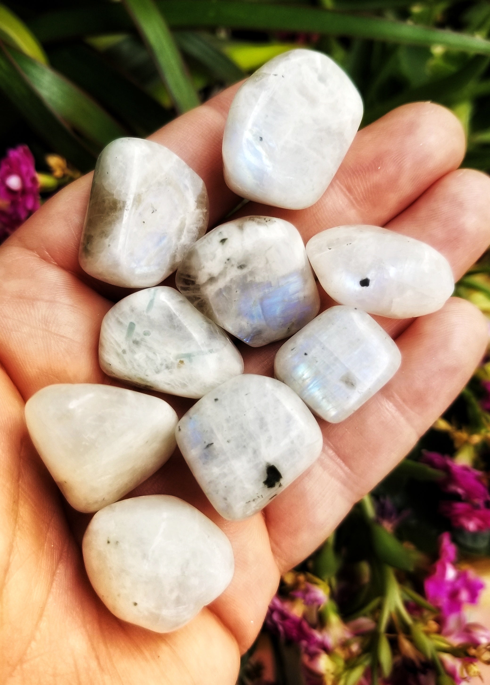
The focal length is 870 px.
How far does the triangular white stone located at (99, 440) lie from the point of view of this shot? I need it in mm. Answer in JSON.
=> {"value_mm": 159}
The tumbled stone located at (290, 130) is how far from the camera? I need it in mm. Answer in JSON.
=> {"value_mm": 171}
Check whether the distance from the camera to the square-shaped stone located at (337, 362) is below 400mm. Answer in JSON.
=> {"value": true}
Give the depth of the spot at (432, 307) relative to the camera. I need it in mm. Answer in JSON.
=> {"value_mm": 173}
More than 270mm between the camera and the spot at (184, 202)? Answer in JSON.
=> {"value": false}
What's the camera's distance to the spot at (246, 230)? I need it in mm. Answer in JSON.
=> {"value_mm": 169}
Quick one: depth of the spot at (194, 320)? I need it in mm. Answer in JSON.
=> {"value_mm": 170}
In three-dimensional space, how far apart are the triangular white stone located at (99, 440) and the spot at (432, 307)? I need it in mm. Answer in JSON.
=> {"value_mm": 70}
